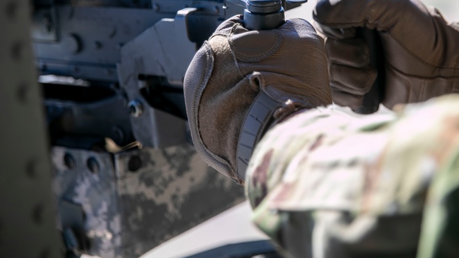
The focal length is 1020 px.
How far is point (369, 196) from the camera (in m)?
0.535
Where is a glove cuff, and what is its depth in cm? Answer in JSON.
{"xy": [254, 130], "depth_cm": 67.5}
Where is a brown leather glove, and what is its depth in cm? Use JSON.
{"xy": [403, 46], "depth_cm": 88.2}
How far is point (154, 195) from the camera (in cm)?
93.4
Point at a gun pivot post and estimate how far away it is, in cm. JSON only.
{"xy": [263, 12], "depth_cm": 74.0}
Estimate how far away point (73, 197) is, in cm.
94.5
